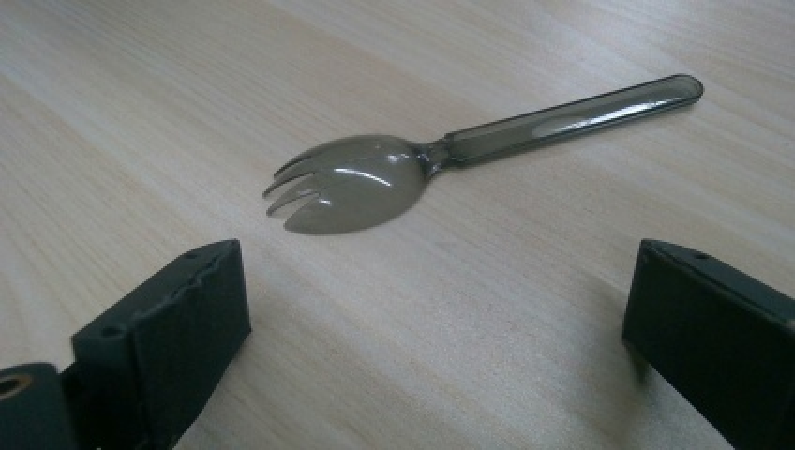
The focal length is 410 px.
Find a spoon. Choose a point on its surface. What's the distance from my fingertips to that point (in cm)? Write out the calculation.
Where the fingertips would meet: pixel (429, 248), depth ≈ 11.2 cm
Spoon: pixel (368, 173), depth ≈ 12.0 cm
Forward = object depth − fingertip depth = 12.0 − 11.2 = 0.8 cm
Right of the fingertips ≈ -1.7 cm
Down from the fingertips ≈ -2.2 cm
Straight-line distance = √(forward² + right² + down²) = √(0.8² + (-1.7)² + (-2.2)²) = 2.9 cm
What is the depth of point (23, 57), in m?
0.143
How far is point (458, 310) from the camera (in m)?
0.103
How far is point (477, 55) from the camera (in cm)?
14.4
